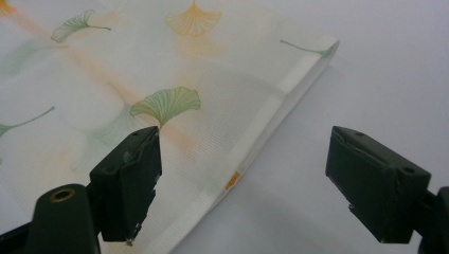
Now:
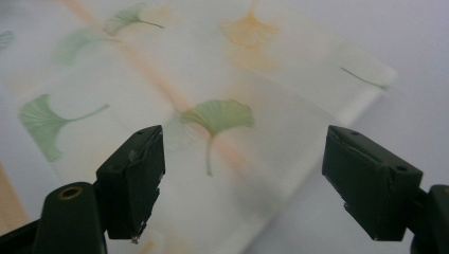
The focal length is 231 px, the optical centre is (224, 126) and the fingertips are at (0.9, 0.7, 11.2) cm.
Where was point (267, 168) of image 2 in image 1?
[215, 146]
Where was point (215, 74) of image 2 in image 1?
[163, 65]
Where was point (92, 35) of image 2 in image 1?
[39, 44]
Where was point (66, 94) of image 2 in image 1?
[10, 102]
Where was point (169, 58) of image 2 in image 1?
[117, 56]
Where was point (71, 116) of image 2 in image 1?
[15, 122]
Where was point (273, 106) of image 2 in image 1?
[220, 86]
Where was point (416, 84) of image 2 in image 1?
[358, 49]
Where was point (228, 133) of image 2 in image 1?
[176, 118]
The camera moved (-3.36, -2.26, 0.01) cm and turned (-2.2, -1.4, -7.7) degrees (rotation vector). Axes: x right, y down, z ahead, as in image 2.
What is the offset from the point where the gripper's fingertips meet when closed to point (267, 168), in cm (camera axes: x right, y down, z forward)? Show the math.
Match in image 1: (215, 146)
Lens distortion: small
Corrected for the turn = (215, 146) rotated by (2.2, 1.4, 7.7) degrees = (219, 136)
Shift in x = 219 − 267 = -48 px
Pixels from centre = 219 − 224 = -5 px
Depth = (focal length × move right − pixels from centre × move ahead) / shift = (231 × (-3.36) − (-5) × 0.01) / (-48) = (-776.16 − (-0.05)) / (-48) = -776.11 / (-48) = 16.2 cm
Right of the camera = (x − centre x) × depth / focal length = (267 − 224) × 16.2 / 231 = 3.0 cm
Down from the camera = (y − centre y) × depth / focal length = (168 − 126) × 16.2 / 231 = 2.9 cm
Offset = (right, down, depth) − fingertips = (3.0, 2.9, 16.2) − (0.9, 0.7, 11.2) = (2.1, 2.2, 5.0) cm
Between the fingers? no
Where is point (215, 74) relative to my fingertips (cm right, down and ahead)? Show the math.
Match in image 1: (163, 65)
Lens distortion: small
Corrected for the turn = (163, 65) rotated by (2.2, 1.4, 7.7) degrees = (178, 48)
Shift in x = 178 − 215 = -37 px
Pixels from centre = 178 − 224 = -46 px
Depth = (focal length × move right − pixels from centre × move ahead) / shift = (231 × (-3.36) − (-46) × 0.01) / (-37) = (-776.16 − (-0.46)) / (-37) = -775.7 / (-37) = 21.0 cm
Right of the camera = (x − centre x) × depth / focal length = (215 − 224) × 21.0 / 231 = -0.8 cm
Down from the camera = (y − centre y) × depth / focal length = (74 − 126) × 21.0 / 231 = -4.7 cm
Offset = (right, down, depth) − fingertips = (-0.8, -4.7, 21.0) − (0.9, 0.7, 11.2) = (-1.7, -5.4, 9.8) cm
Between the fingers? no
